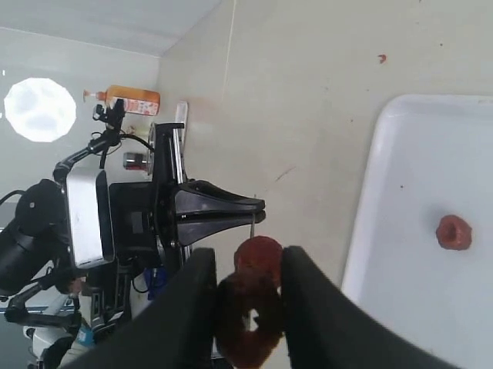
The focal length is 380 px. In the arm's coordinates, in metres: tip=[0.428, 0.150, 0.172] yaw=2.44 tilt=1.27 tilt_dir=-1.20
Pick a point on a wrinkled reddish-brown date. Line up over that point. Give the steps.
Wrinkled reddish-brown date: pixel (246, 324)
Going straight down, the gripper lands at: (250, 275)
Offset right in the image ≈ 0.010 m
Offset up in the image ≈ -0.011 m
Image right, in the arm's axes = (cos(yaw), sin(yaw)) = (cos(2.44), sin(2.44)) = (-0.764, 0.645)
Image up, in the arm's axes = (-sin(yaw), cos(yaw)) = (-0.645, -0.764)
Move = offset right × image right + offset up × image up = 0.010 × (-0.764, 0.645) + (-0.011) × (-0.645, -0.764) = (-0.001, 0.015) m
Goal = tip + move = (0.428, 0.150) + (-0.001, 0.015) = (0.427, 0.165) m
Length of the move = √((-0.001)² + 0.015²) = 0.015 m
Lined up to begin with (within 0.02 m)? 0.015 < 0.02, so yes
